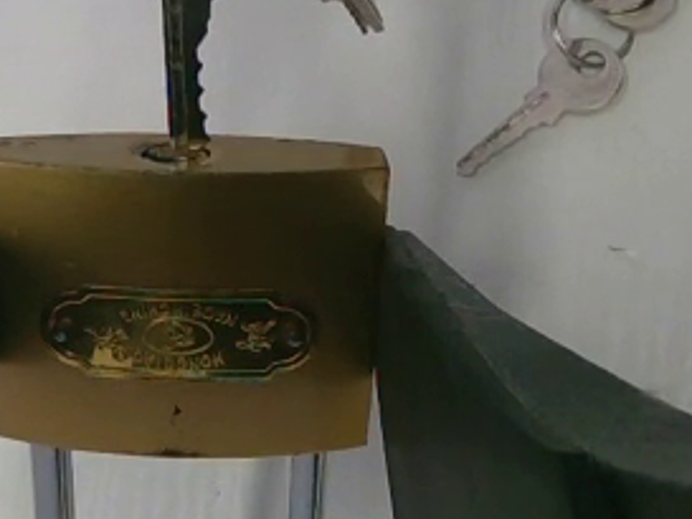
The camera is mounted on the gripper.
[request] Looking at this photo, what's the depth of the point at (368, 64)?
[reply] Estimated at 9.8 in.
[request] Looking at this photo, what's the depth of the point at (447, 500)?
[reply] Estimated at 3.9 in.
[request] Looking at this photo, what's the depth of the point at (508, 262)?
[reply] Estimated at 9.2 in.
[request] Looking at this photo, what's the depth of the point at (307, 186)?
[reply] Estimated at 5.2 in.
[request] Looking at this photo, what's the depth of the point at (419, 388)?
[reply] Estimated at 4.4 in.
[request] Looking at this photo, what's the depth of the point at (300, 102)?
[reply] Estimated at 9.9 in.
